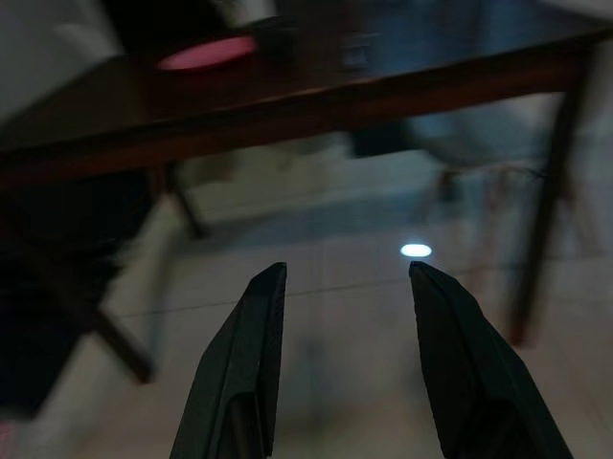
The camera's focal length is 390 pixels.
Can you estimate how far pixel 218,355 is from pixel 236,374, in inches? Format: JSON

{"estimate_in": 0.3}

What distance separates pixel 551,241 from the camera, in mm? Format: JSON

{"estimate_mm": 721}

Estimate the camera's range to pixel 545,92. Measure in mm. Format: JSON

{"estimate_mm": 544}

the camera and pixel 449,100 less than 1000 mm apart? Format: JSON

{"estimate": true}

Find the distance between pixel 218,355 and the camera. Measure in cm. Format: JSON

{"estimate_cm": 7.6}

